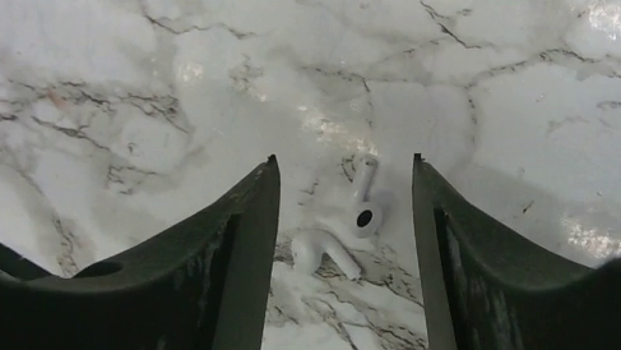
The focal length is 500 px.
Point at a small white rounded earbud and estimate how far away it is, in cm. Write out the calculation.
Pixel: (309, 244)
Edges: (291, 248), (351, 256)
Size in pixels = sqrt((351 - 291)**2 + (256 - 248)**2) = 61 px
Actual size ~ 2.7 cm
Depth = focal length * actual size / size in pixels = 500 * 2.7 / 61 = 22.1 cm
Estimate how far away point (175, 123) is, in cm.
22.9
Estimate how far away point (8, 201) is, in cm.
26.3
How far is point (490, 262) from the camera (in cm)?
7.6
